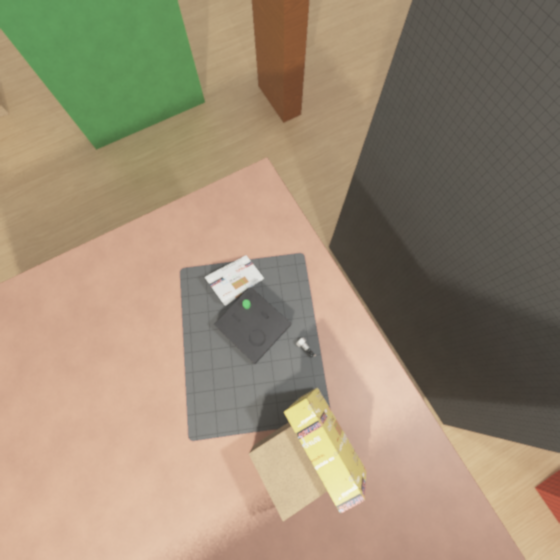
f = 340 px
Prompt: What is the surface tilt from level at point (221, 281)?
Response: 17°

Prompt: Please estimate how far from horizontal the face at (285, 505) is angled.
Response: 0°

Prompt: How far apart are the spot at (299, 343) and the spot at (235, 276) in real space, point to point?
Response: 179mm

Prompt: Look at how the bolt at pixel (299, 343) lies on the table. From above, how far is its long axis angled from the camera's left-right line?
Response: 48°

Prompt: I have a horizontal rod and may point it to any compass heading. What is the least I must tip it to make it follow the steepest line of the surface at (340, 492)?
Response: 18°

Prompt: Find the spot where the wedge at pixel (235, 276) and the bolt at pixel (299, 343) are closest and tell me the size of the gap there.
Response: 139mm

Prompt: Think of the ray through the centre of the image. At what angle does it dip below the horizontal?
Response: 73°

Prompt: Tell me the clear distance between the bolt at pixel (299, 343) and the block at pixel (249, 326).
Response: 30mm

